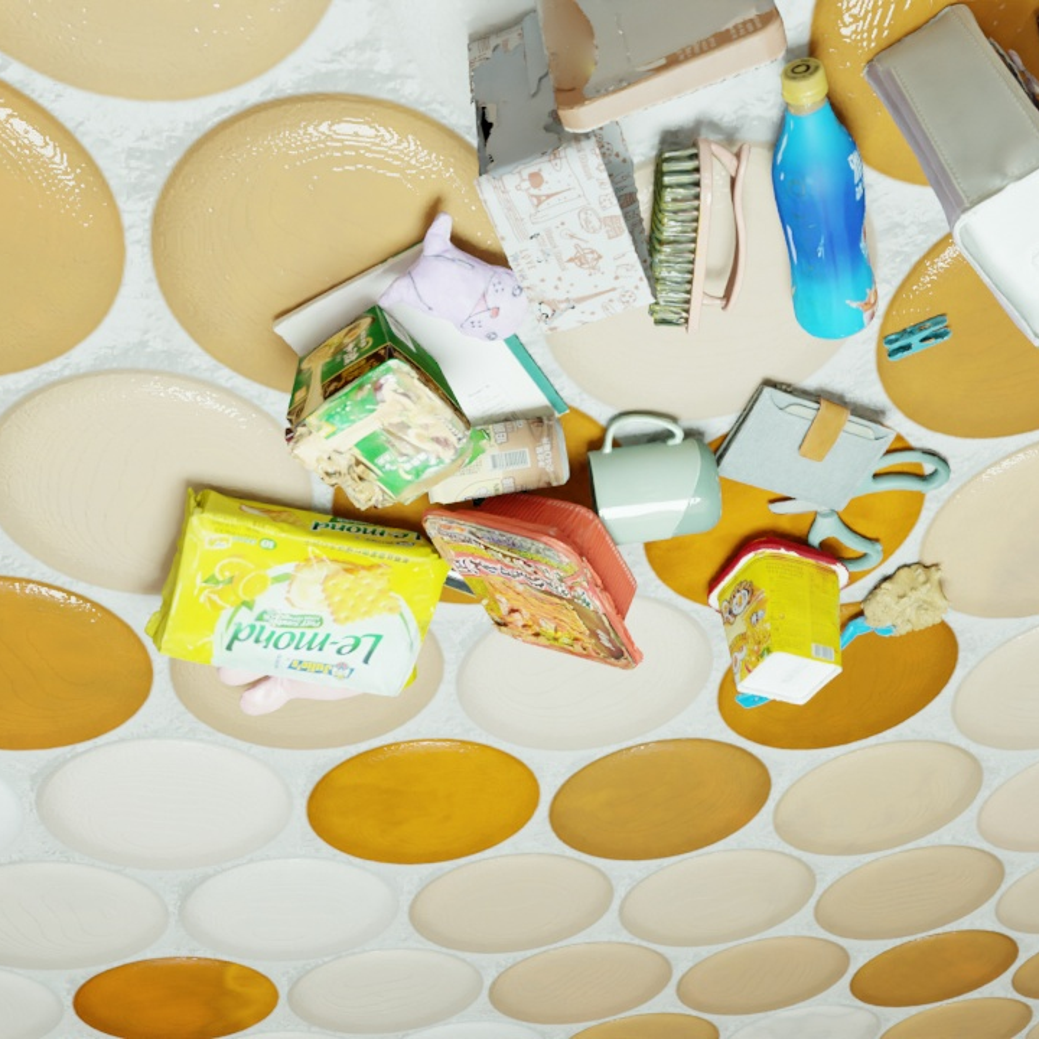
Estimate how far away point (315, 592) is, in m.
1.13
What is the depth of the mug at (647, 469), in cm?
113.7
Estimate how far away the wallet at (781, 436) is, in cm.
115.0
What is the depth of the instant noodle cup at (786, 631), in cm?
125.6
